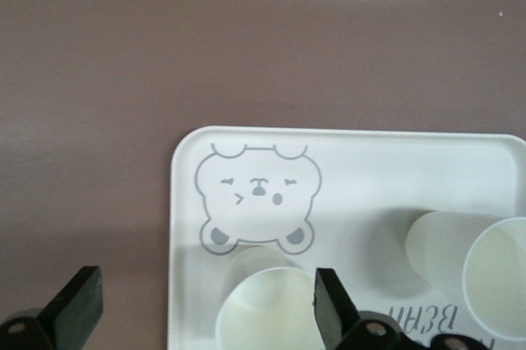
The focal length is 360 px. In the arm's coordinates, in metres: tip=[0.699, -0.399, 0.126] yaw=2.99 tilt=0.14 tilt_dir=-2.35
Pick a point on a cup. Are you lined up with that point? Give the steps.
Cup: at (469, 254)
Where the gripper would land: (205, 232)
Gap right in the image ≈ 0.161 m
Gap up in the image ≈ -0.004 m
Image right, in the arm's axes = (cos(yaw), sin(yaw)) = (cos(2.99), sin(2.99)) = (-0.989, 0.151)
Image up, in the arm's axes = (-sin(yaw), cos(yaw)) = (-0.151, -0.989)
Move = gap right · image right + gap up · image up = 0.161 · (-0.989, 0.151) + (-0.004) · (-0.151, -0.989) = (-0.159, 0.028) m
New position = tip + move = (0.699, -0.399) + (-0.159, 0.028) = (0.540, -0.371) m
Distance to move = √((-0.159)² + 0.028²) = 0.161 m
Lined up (within 0.02 m)? 0.161 ≥ 0.02, so no
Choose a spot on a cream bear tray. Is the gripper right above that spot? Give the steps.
Cream bear tray: at (333, 198)
Where the gripper would land: (205, 232)
Gap right in the image ≈ 0.106 m
Gap up in the image ≈ 0.024 m
Image right, in the arm's axes = (cos(yaw), sin(yaw)) = (cos(2.99), sin(2.99)) = (-0.989, 0.151)
Image up, in the arm's axes = (-sin(yaw), cos(yaw)) = (-0.151, -0.989)
Move = gap right · image right + gap up · image up = 0.106 · (-0.989, 0.151) + 0.024 · (-0.151, -0.989) = (-0.108, -0.008) m
New position = tip + move = (0.699, -0.399) + (-0.108, -0.008) = (0.591, -0.407) m
Distance to move = √((-0.108)² + (-0.008)²) = 0.108 m
Lined up (within 0.02 m)? 0.108 ≥ 0.02, so no
